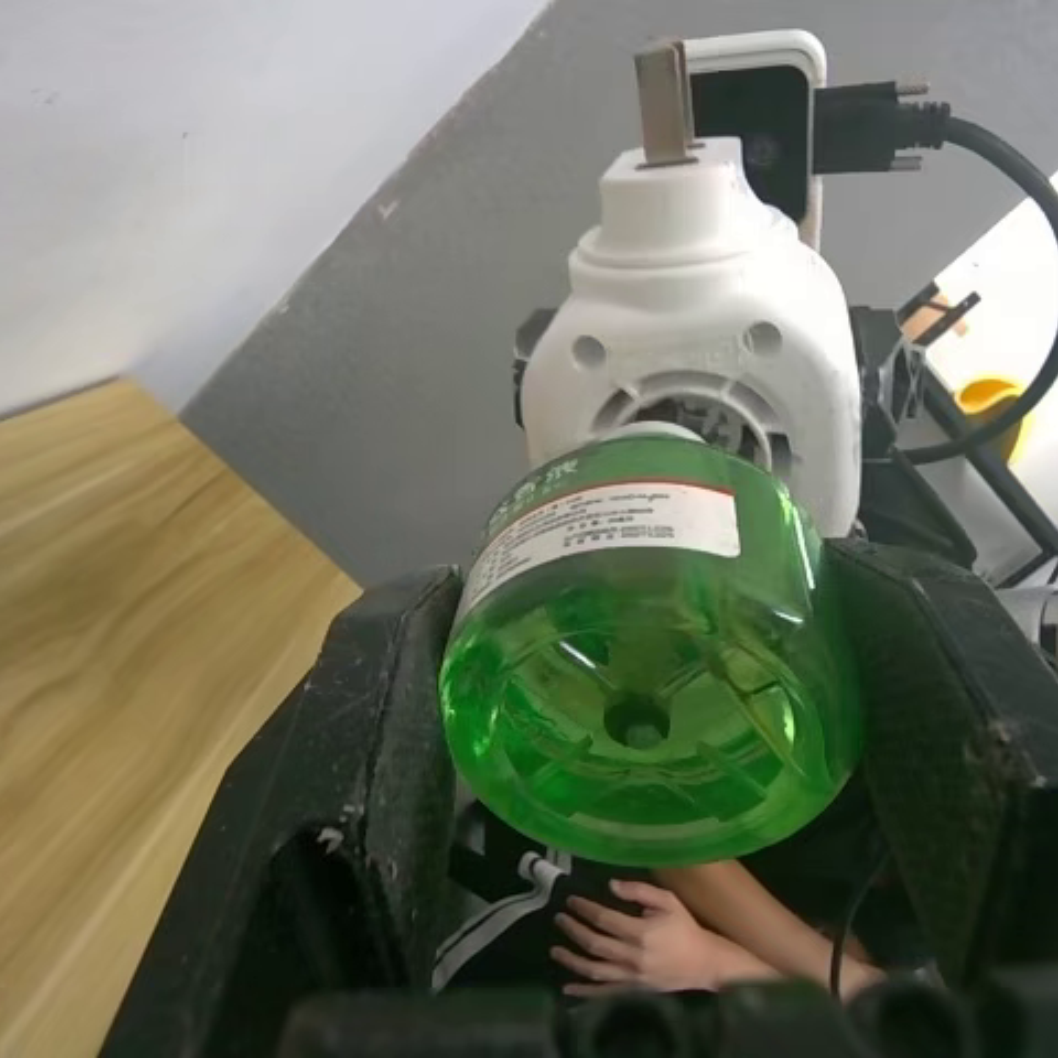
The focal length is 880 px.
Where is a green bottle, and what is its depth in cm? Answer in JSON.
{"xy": [649, 682], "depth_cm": 8.8}
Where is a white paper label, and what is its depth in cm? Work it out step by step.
Pixel: (688, 516)
Edge pixels: (478, 561), (734, 507)
Apparent size = sqrt((734 - 478)**2 + (561 - 507)**2) = 262 px
Real size ~ 2.9 cm
Distance = focal length * real size / apparent size = 880 * 2.9 / 262 = 9.7 cm
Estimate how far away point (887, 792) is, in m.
0.085
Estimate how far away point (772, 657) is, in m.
0.083
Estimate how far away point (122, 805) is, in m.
0.350
